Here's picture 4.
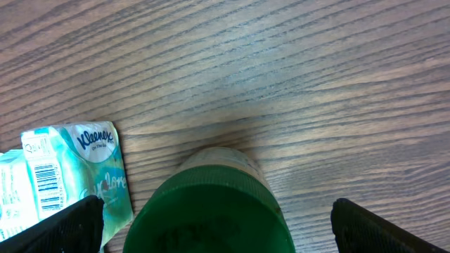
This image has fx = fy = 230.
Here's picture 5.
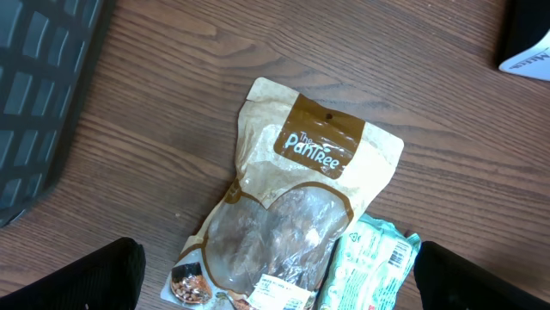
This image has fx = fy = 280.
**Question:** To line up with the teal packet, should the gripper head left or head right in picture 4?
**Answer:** left

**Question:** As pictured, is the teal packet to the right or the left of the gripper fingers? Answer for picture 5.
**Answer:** right

